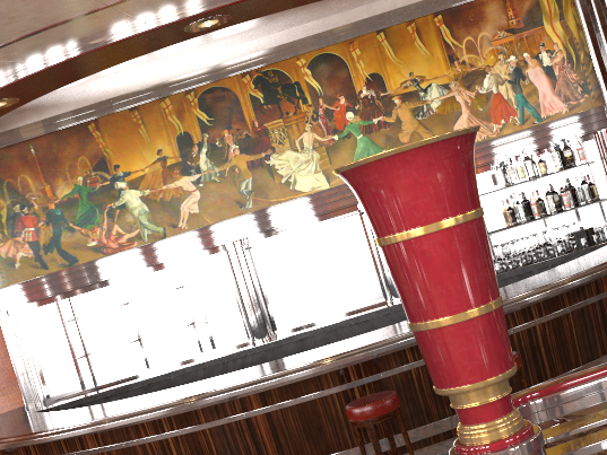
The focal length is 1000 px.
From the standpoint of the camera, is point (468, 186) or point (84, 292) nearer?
point (468, 186)

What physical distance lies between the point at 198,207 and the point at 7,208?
6.25 feet

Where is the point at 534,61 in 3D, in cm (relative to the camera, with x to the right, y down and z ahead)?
(221, -159, 954)

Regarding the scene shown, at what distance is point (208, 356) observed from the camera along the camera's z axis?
10.0 meters

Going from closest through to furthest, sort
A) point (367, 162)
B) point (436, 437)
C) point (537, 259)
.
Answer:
1. point (367, 162)
2. point (436, 437)
3. point (537, 259)

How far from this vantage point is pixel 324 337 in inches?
376

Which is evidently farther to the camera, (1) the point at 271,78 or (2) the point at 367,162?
(1) the point at 271,78

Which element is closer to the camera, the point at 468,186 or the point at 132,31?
the point at 468,186

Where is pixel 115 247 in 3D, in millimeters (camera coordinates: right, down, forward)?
(-1843, 200, 9938)

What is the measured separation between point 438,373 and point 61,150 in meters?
8.05

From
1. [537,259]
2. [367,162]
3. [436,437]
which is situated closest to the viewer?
[367,162]

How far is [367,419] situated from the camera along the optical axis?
6.21 m

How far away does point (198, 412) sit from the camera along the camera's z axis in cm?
698

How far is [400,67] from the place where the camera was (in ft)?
31.7

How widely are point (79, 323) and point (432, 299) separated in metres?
8.23

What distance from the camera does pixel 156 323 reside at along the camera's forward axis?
10.1 m

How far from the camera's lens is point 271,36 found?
969 cm

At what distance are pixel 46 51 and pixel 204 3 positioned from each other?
1.14 meters

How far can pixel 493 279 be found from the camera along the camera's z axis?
2.46 m

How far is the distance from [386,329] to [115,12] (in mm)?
2879

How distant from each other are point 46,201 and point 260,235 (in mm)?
2129

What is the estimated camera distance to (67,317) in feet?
33.5

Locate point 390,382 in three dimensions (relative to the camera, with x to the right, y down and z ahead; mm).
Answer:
(595, 1058, 6831)
